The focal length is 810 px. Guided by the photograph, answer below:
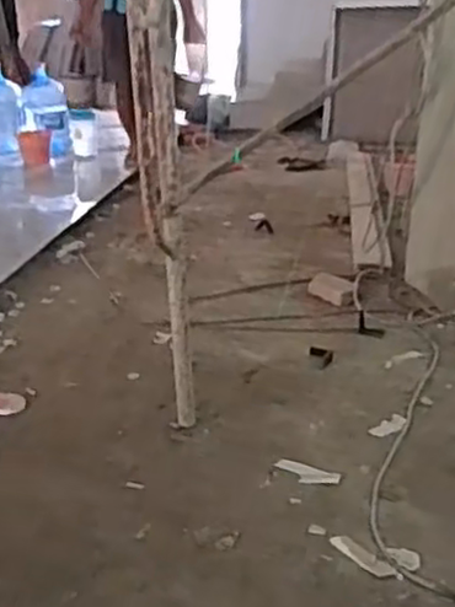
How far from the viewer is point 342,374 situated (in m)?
2.412

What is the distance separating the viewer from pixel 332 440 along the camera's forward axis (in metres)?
2.016

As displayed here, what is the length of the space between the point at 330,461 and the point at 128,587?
0.629 m

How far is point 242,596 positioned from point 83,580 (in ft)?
1.048

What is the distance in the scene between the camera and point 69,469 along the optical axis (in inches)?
74.71

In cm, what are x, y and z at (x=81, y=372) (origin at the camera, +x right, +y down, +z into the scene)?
(-43.4, 20.9, 239.8)

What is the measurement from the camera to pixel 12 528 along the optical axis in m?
1.653

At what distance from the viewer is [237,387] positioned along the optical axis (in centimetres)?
228.2

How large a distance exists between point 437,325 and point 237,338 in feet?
2.175

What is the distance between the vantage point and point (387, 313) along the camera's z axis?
2.822 m

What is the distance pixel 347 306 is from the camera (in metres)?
2.870

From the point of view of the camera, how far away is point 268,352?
8.327ft

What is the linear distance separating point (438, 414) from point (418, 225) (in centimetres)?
85.2

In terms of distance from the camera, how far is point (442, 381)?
7.821 feet

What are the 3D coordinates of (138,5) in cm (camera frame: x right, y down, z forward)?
(-16.7, -52.8, 160.2)

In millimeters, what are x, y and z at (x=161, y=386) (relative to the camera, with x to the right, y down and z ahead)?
(-191, 244, 2341)

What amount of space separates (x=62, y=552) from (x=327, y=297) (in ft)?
5.279
